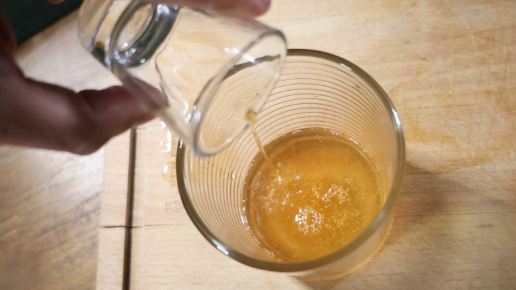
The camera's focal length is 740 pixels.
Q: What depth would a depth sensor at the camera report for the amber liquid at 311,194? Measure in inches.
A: 12.3 inches.
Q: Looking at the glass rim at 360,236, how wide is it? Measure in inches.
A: 3.1 inches.
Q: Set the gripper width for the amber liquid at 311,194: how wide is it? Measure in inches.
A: 2.3 inches.
